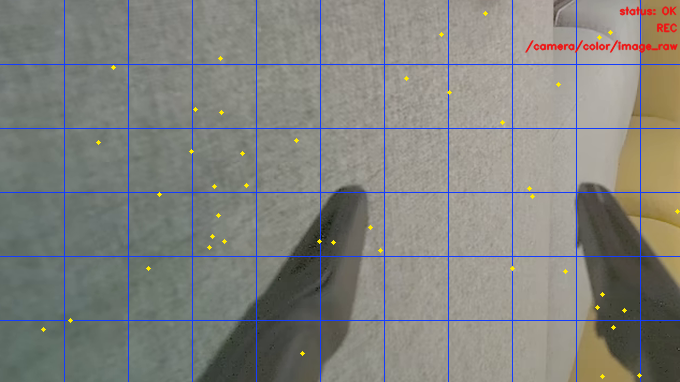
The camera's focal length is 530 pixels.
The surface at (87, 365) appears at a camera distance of 9.6 cm.
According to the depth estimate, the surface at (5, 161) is 8.2 cm from the camera.
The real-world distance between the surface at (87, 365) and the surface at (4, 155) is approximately 3.6 cm.
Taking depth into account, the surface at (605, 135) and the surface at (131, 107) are 103.5 cm apart.
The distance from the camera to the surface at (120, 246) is 9.6 cm.
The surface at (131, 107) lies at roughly 9.3 cm from the camera.
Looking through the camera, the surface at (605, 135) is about 96.1 cm away.
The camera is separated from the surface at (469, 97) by 19.1 cm.
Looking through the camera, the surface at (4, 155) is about 8.1 cm away.
